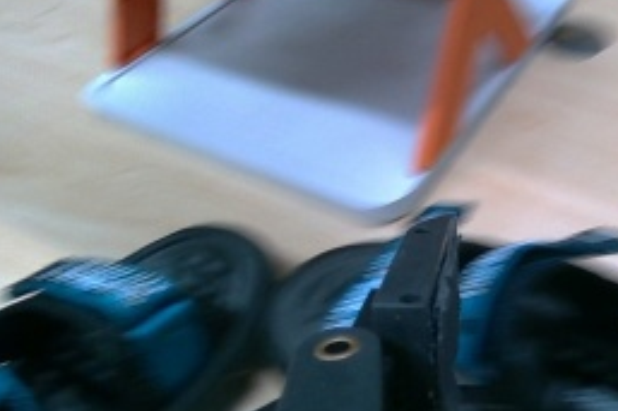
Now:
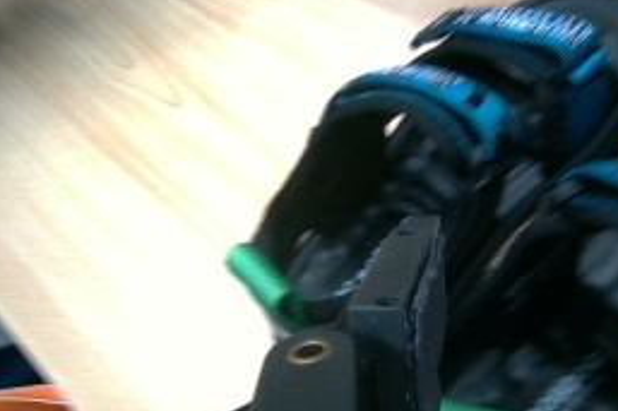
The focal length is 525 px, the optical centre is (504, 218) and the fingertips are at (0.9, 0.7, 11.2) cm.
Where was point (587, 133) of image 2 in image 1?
[188, 376]
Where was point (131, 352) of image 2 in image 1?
out of view
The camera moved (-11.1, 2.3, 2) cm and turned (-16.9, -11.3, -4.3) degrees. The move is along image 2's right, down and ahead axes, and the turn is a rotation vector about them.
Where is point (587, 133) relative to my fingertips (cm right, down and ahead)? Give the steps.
Same point in image 1: (188, 376)
Lens distortion: small
Corrected for the turn = (188, 376) rotated by (16.9, 11.3, 4.3) degrees = (320, 192)
Parallax in x = 320 - 587 = -267 px
Pixels from centre = 320 - 504 = -184 px
Depth = (focal length * move right - pixels from centre * move ahead) / parallax = (525 * (-11.1) - (-184) * 2) / (-267) = (-5827.5 - (-368)) / (-267) = -5459.5 / (-267) = 20.4 cm
Right of the camera = (x - centre x) * depth / focal length = (587 - 504) * 20.4 / 525 = 3.2 cm
Down from the camera = (y - centre y) * depth / focal length = (133 - 218) * 20.4 / 525 = -3.3 cm
Offset = (right, down, depth) - fingertips = (3.2, -3.3, 20.4) - (0.9, 0.7, 11.2) = (2.3, -4.0, 9.2) cm
Would closing now pinch that exact spot? no
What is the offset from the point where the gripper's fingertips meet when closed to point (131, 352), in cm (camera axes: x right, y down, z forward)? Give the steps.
Same point in image 1: out of view, so can't triangulate
Estimated depth ≈ 21.9 cm
Right of the camera ≈ -15.8 cm
Down from the camera ≈ 5.7 cm
Offset = (right, down, depth) - fingertips = (-15.8, 5.7, 21.9) - (0.9, 0.7, 11.2) = (-16.7, 5.0, 10.7) cm
Would closing now pinch that exact spot? no
